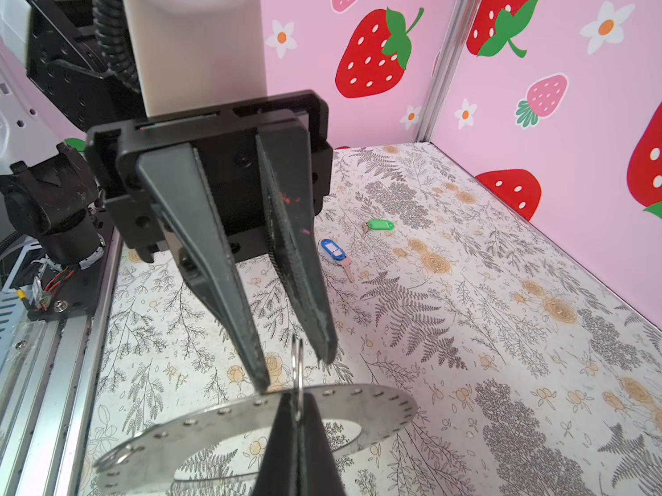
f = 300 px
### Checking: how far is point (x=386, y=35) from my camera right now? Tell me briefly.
It's 26.4 inches away.

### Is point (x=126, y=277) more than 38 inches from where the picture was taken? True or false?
False.

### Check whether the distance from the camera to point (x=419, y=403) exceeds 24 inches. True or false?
False.

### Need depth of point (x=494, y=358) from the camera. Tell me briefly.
It's roughly 15.6 inches from the lens.

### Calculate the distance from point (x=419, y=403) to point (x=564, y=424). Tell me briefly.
It comes to 6.1 inches.

